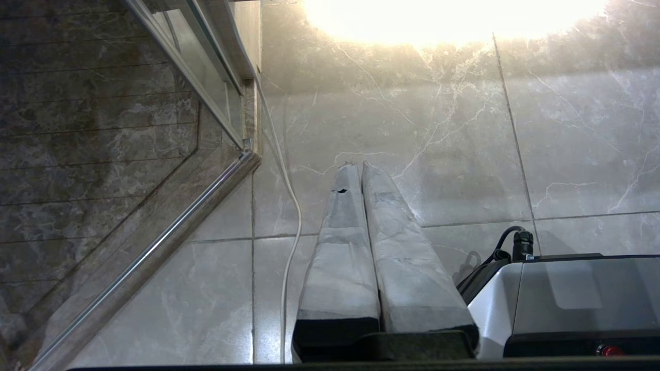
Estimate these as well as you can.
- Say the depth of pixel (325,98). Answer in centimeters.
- approximately 75.9 cm
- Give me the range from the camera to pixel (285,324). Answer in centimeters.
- approximately 61.9 cm
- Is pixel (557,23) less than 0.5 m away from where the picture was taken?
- no
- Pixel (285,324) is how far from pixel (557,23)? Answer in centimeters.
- approximately 93.4 cm
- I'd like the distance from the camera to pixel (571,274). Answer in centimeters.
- approximately 41.5 cm
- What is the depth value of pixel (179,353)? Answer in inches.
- approximately 23.6 in
